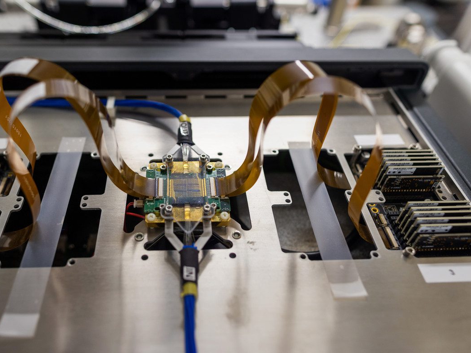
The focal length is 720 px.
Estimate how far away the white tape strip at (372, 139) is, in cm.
61.5
